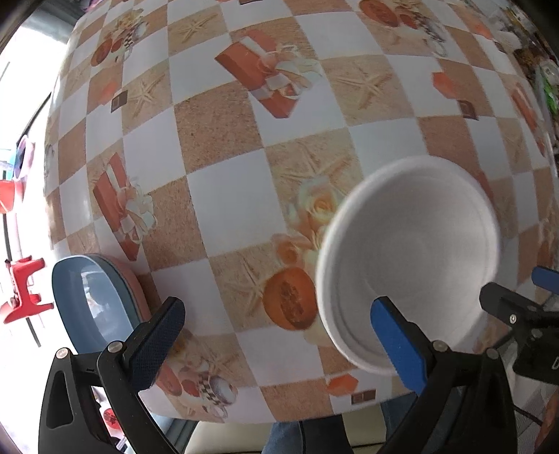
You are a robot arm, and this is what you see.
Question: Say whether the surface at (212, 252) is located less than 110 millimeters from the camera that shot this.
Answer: no

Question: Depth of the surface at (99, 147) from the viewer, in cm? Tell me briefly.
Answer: The surface at (99, 147) appears at a camera distance of 16.4 centimeters.

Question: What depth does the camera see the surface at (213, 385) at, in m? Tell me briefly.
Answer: The surface at (213, 385) is at a depth of 0.176 meters.

